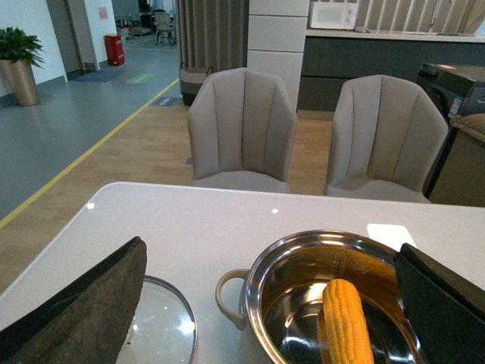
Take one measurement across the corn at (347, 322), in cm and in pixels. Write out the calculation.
Real span ≈ 4.8 cm
Endpoints: (324, 327), (365, 319)
Apparent span = sqrt((365 - 324)^2 + (327 - 319)^2) = 42 px
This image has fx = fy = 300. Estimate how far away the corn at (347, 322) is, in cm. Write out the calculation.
Distance = focal length * real span / apparent span = 300 * 4.8 / 42 = 34.3 cm
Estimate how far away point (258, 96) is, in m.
1.300
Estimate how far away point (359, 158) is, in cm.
137.1
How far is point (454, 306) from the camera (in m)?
0.075
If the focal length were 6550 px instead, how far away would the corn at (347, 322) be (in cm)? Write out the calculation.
Distance = focal length * real span / apparent span = 6550 * 4.8 / 42 = 748.6 cm
